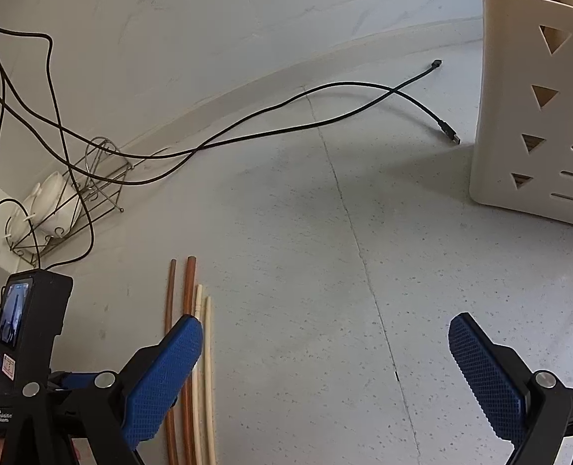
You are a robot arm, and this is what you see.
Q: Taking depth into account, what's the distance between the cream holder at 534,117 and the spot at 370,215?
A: 152 millimetres.
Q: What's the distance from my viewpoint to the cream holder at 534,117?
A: 121 millimetres.
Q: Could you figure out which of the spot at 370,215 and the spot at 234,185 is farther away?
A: The spot at 234,185.
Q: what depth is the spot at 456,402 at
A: 150 millimetres.
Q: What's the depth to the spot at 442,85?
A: 297 millimetres.
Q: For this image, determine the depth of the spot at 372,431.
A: 162 millimetres.
